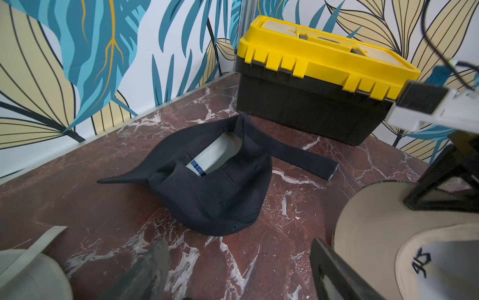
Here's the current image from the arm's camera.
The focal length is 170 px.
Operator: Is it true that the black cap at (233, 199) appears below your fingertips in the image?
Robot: no
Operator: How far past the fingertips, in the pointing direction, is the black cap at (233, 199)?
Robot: 130 millimeters
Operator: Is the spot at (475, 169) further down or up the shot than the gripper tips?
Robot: up
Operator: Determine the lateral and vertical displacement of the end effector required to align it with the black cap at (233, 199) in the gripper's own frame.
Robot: left 8 millimeters, down 88 millimeters
